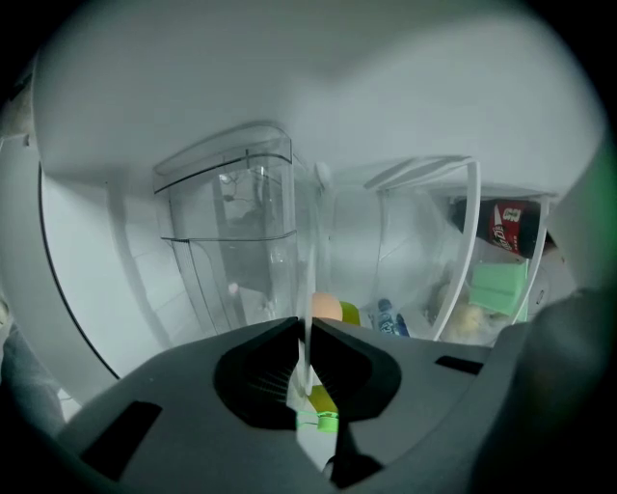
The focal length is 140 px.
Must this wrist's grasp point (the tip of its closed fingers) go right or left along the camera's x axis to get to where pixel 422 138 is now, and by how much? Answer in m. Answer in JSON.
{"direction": "right", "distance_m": 0.080}

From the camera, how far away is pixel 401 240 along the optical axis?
375mm

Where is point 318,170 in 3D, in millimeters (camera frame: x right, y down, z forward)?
(16, -109, 190)

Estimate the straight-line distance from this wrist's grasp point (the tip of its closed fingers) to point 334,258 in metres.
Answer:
0.33

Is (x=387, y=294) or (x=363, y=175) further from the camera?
(x=387, y=294)

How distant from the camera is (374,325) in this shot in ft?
1.26

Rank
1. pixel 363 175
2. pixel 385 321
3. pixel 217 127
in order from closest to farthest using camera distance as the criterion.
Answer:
pixel 217 127 < pixel 363 175 < pixel 385 321

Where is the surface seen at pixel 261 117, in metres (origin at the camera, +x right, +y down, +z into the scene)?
(-0.027, -0.076, 0.066)

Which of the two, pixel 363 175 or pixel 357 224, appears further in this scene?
pixel 357 224

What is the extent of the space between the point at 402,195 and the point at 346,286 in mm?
313

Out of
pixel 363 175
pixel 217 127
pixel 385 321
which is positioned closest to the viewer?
pixel 217 127

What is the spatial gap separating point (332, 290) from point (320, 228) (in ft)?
0.69

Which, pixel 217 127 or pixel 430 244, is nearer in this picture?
pixel 217 127

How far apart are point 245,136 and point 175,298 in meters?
0.19

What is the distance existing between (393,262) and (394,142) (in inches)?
14.94

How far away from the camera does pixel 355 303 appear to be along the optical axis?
0.46 metres

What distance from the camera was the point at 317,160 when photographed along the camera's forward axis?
0.15 metres

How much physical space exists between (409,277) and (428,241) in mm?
125

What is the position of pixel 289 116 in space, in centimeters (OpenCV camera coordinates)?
(-1.0, -7.7, 6.8)

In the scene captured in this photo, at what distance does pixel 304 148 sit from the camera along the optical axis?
0.388ft

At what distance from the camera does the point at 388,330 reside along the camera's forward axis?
31.8cm

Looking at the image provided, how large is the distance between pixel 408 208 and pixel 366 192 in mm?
126

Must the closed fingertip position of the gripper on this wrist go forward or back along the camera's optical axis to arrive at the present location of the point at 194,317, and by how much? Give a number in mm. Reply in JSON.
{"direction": "forward", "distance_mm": 53}

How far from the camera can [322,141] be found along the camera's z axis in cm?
10.4

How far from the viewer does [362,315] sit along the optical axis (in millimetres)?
440

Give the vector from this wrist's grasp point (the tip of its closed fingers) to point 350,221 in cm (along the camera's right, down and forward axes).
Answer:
(11.1, -12.6, 27.8)

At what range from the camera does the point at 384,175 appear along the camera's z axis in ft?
0.67
